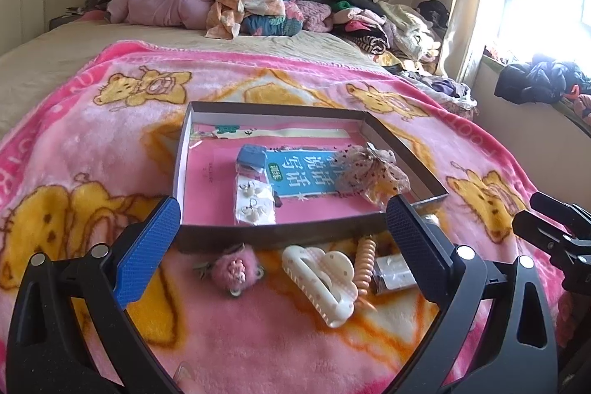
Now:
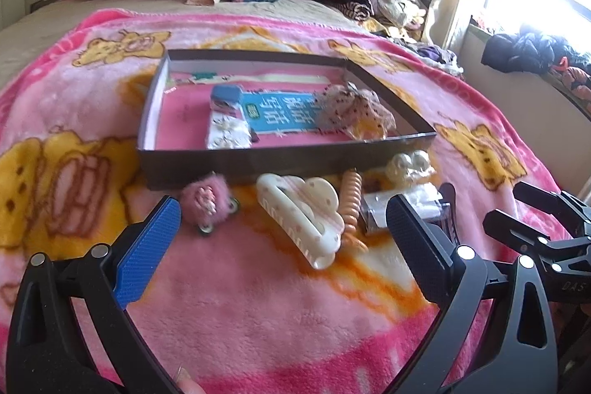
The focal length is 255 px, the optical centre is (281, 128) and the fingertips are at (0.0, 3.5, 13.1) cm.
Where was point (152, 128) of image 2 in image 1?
[180, 191]
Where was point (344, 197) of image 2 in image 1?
[359, 264]
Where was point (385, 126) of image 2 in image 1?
[400, 188]
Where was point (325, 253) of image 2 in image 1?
[340, 318]
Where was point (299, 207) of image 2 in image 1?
[319, 277]
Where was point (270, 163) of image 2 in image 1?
[294, 235]
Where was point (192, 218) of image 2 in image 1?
[224, 285]
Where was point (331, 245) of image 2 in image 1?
[345, 312]
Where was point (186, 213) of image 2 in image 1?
[219, 281]
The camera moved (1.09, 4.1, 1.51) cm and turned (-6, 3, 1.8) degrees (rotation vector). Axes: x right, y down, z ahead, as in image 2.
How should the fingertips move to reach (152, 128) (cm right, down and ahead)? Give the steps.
Match in image 1: (180, 191)
Lens distortion: too large to triangulate
Depth ≈ 21.6 cm
Right of the camera ≈ -12.0 cm
Down from the camera ≈ 0.0 cm
From the fingertips = (right, down, depth) - fingertips = (-12.0, 0.0, 21.6) - (0.0, 3.5, 13.1) = (-12.0, -3.5, 8.5) cm
Between the fingers? no
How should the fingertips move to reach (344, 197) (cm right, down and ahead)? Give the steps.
Match in image 1: (359, 264)
Lens distortion: too large to triangulate
Depth ≈ 19.0 cm
Right of the camera ≈ 5.0 cm
Down from the camera ≈ 5.4 cm
From the fingertips = (right, down, depth) - fingertips = (5.0, 5.4, 19.0) - (0.0, 3.5, 13.1) = (5.0, 1.9, 5.9) cm
Between the fingers? no
